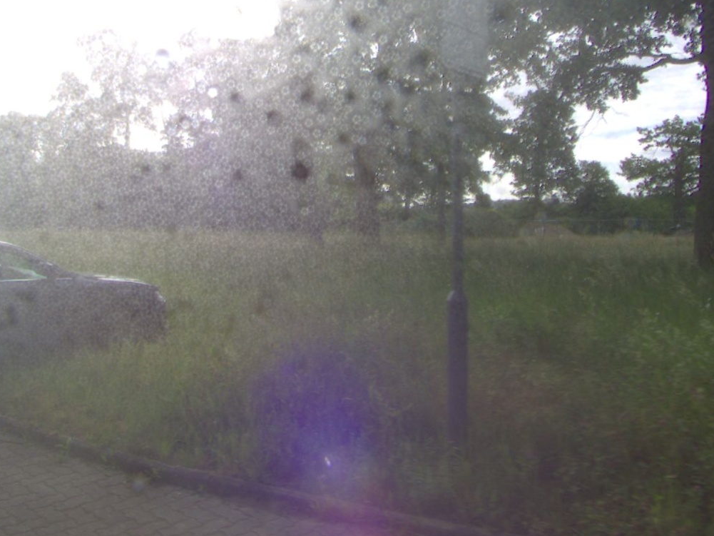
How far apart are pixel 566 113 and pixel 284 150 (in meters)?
10.5

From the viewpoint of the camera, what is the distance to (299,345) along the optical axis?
5546 mm

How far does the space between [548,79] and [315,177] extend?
15905 mm

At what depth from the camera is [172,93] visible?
6611cm

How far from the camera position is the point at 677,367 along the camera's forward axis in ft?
16.1

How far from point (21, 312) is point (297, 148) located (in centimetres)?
2171

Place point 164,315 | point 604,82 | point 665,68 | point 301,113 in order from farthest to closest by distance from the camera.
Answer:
point 301,113, point 604,82, point 665,68, point 164,315

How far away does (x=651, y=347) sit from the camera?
487cm

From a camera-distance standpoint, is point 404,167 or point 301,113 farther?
point 404,167

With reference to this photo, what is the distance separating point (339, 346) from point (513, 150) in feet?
48.4

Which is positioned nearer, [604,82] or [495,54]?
[495,54]

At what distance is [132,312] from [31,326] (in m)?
1.22

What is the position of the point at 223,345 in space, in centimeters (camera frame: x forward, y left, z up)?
(580, 112, -63)

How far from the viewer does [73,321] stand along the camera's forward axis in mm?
7119

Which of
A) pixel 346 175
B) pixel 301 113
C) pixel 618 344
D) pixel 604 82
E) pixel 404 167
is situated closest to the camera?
pixel 618 344

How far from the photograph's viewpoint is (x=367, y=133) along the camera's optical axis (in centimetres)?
3134

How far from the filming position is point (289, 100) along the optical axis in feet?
92.2

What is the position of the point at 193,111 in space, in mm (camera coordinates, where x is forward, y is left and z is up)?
(65044, 15654, 14382)

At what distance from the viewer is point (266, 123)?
86.3 feet

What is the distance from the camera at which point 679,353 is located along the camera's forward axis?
4.54 meters

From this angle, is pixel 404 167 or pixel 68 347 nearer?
pixel 68 347

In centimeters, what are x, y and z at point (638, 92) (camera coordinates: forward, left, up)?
(2109, -777, 478)

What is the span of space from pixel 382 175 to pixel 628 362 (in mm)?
31034
